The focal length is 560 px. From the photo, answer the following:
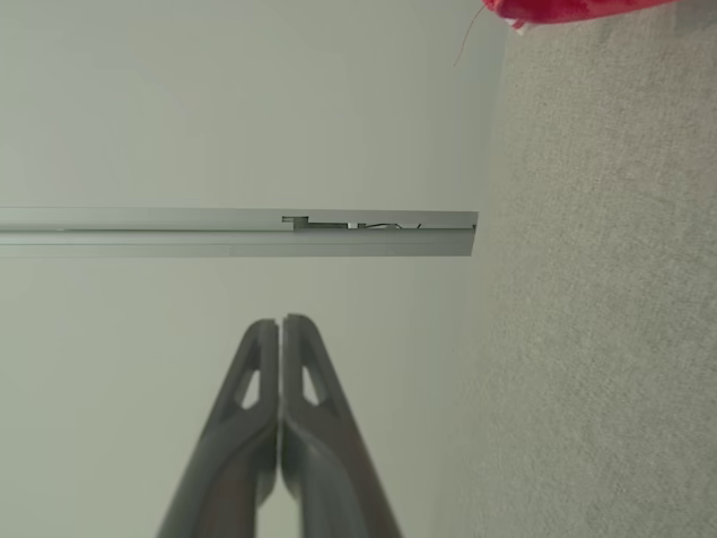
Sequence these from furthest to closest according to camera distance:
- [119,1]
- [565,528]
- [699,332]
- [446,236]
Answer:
[446,236]
[119,1]
[565,528]
[699,332]

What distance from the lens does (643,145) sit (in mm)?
214

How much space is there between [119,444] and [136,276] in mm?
293

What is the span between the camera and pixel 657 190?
204 mm

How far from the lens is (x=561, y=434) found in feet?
0.84

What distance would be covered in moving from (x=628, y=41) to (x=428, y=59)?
465 millimetres

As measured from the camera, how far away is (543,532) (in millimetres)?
268

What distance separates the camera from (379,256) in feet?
2.47

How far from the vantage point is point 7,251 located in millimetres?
698

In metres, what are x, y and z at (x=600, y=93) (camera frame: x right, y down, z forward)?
(0.096, -0.071, 0.242)

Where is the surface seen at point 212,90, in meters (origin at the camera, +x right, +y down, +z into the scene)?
(-0.174, -0.212, 0.650)

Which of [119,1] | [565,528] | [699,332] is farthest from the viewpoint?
[119,1]

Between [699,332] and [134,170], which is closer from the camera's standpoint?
[699,332]

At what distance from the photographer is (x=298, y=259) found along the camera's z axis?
2.441 ft

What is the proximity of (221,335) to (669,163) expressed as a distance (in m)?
0.66

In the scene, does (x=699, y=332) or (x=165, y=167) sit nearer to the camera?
(x=699, y=332)

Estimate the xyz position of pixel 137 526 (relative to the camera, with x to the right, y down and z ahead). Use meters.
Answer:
(-0.372, 0.435, 0.881)

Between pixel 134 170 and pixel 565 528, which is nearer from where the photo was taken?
pixel 565 528

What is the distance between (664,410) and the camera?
7.66 inches

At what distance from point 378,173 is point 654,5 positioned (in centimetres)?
52.1

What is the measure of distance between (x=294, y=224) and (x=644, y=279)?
0.55m

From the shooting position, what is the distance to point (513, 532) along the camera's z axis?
0.984ft

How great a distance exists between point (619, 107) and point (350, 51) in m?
0.47
